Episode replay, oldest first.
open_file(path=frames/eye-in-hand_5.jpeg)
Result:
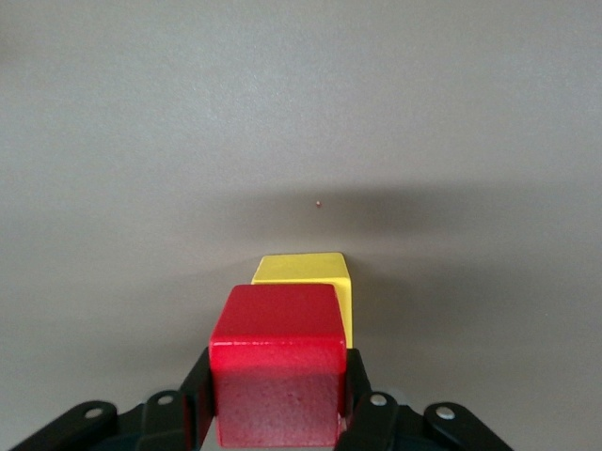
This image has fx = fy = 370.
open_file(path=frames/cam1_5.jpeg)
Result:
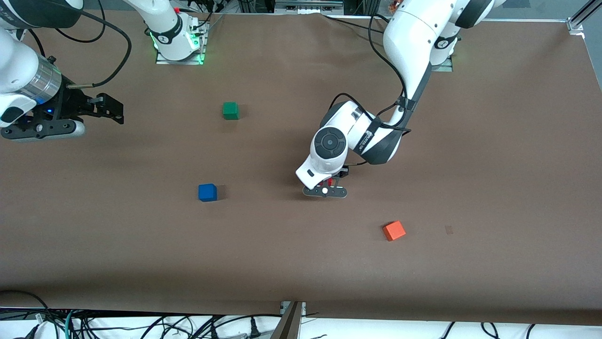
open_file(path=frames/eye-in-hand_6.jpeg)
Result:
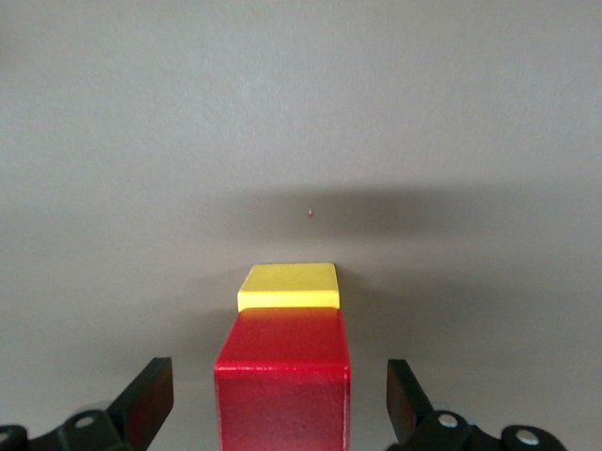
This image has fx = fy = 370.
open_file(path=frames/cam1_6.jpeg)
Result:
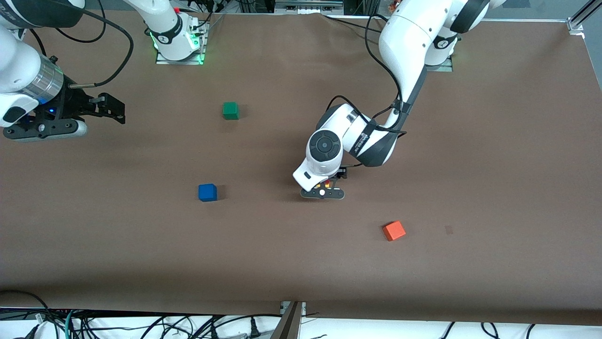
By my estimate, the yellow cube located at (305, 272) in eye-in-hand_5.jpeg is 0.19 metres from the camera.
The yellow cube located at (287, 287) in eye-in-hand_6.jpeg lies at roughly 0.19 metres from the camera.
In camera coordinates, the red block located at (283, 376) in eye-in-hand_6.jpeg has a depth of 0.13 metres.
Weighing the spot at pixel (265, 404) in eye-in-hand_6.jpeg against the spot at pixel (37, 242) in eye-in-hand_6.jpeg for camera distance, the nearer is the spot at pixel (265, 404) in eye-in-hand_6.jpeg.
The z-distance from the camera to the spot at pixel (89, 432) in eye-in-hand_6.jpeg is 0.10 metres.
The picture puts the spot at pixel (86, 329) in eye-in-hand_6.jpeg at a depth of 0.24 metres.
